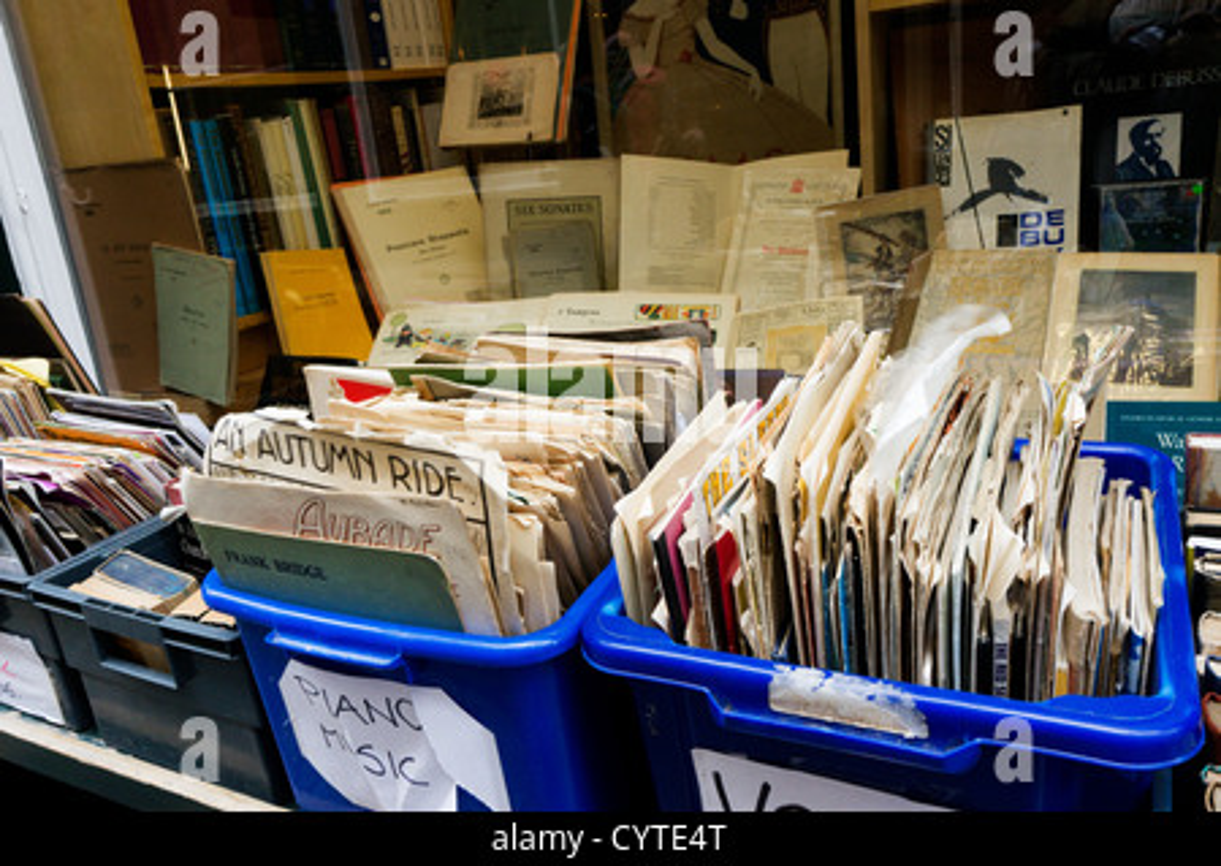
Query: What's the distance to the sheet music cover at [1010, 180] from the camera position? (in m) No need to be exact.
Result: Around 1.6 metres.
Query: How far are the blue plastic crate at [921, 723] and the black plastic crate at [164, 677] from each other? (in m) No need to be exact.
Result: Best guess: 0.7 metres.
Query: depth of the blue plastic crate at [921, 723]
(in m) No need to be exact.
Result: About 0.9 metres from the camera.
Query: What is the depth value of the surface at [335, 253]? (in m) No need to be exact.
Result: Somewhere near 2.0 metres.
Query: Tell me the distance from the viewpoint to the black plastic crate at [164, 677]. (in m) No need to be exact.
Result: 1.3 metres from the camera.
